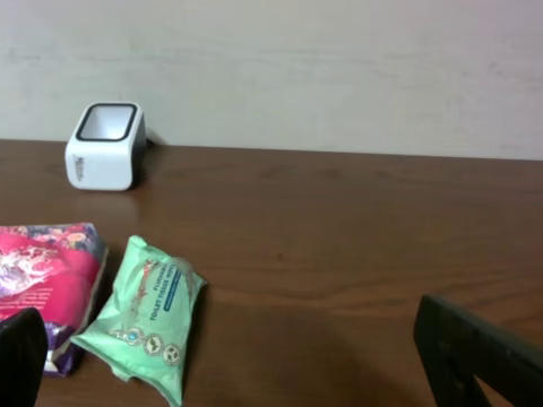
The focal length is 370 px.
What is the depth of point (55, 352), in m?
0.235
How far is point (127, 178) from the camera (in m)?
0.472
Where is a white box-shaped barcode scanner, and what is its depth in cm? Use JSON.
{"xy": [108, 141], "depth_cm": 46.4}
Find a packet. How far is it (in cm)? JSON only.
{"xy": [136, 335], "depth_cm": 24.3}
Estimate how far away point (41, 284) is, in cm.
26.2
